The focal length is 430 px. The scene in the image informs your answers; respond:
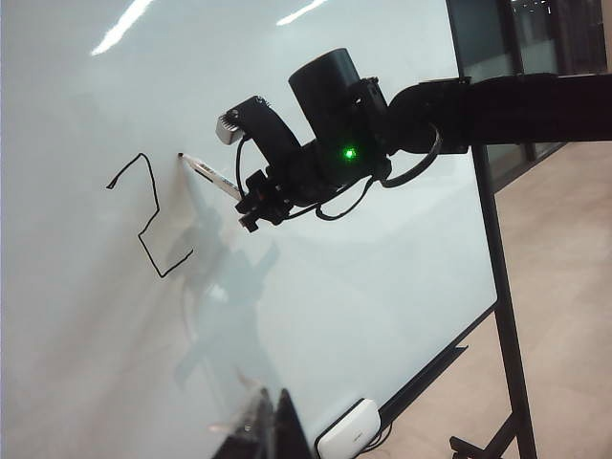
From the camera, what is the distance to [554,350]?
1842 millimetres

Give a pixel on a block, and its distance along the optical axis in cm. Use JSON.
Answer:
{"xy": [349, 430], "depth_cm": 71.3}

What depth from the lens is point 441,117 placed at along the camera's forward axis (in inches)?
13.70

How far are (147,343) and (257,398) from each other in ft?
0.623

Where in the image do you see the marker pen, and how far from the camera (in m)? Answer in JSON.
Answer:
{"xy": [213, 176], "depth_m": 0.536}

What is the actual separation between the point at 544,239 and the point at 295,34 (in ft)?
8.979

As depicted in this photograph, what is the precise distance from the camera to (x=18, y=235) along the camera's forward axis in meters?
0.443

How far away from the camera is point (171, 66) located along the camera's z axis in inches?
20.85

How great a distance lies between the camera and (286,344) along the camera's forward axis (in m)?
0.660

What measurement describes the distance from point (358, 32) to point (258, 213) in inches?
17.28

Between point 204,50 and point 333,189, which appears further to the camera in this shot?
point 204,50

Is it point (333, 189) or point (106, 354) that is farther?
point (106, 354)

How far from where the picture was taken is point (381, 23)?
750 mm

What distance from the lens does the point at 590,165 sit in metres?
3.940

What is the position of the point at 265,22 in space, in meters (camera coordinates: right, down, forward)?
(-0.068, -0.291, 0.608)

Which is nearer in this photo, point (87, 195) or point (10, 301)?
point (10, 301)

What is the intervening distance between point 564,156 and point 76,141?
4.832 metres

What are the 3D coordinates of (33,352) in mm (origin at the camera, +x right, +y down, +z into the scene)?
(-293, 128, 456)

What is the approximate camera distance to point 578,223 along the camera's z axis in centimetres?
294.9
